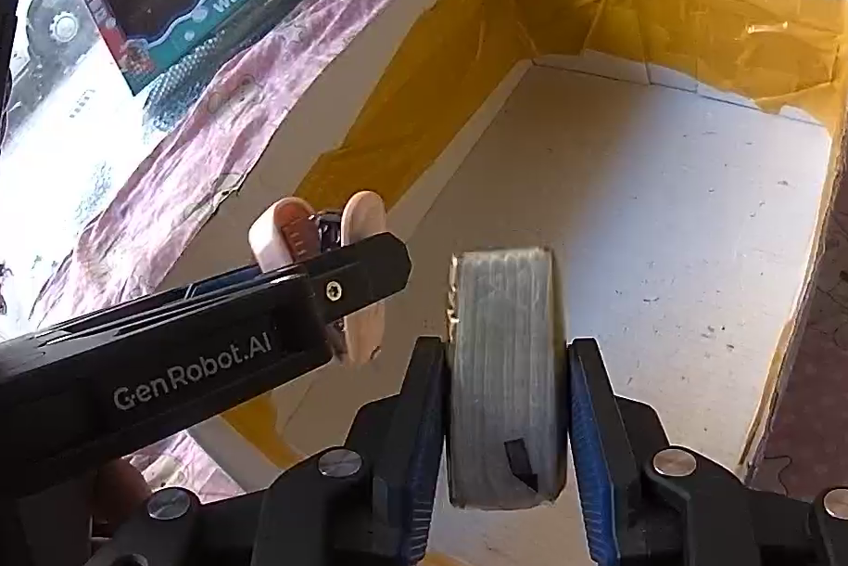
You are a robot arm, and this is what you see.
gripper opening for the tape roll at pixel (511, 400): 2 centimetres
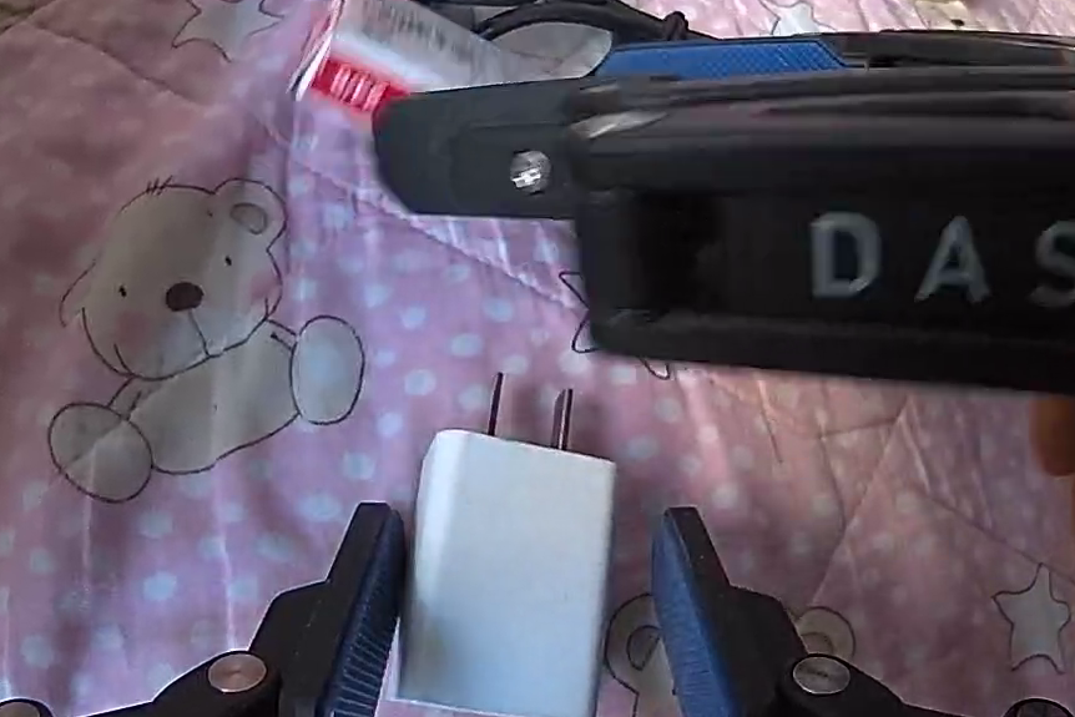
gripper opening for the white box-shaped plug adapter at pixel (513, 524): 3 centimetres
